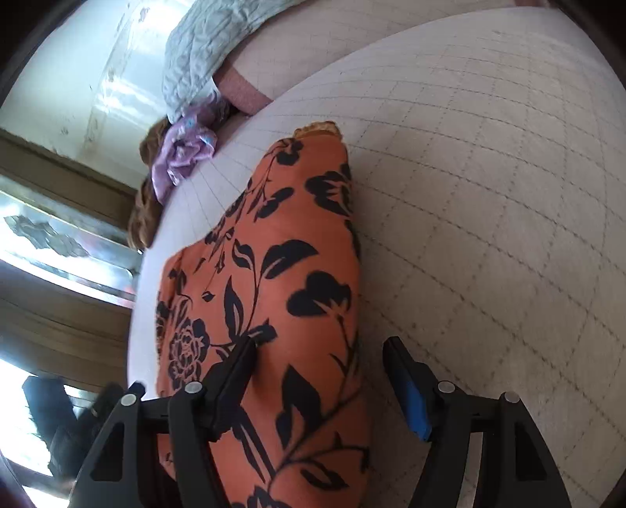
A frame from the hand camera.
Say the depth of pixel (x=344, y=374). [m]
0.089 metres
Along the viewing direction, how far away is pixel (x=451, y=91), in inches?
5.9 inches
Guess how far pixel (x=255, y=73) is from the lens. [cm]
36.2 centimetres
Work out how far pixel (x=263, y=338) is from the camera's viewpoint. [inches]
4.0 inches
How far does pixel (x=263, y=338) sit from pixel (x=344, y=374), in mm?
38 millimetres
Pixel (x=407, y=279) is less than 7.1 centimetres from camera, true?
no
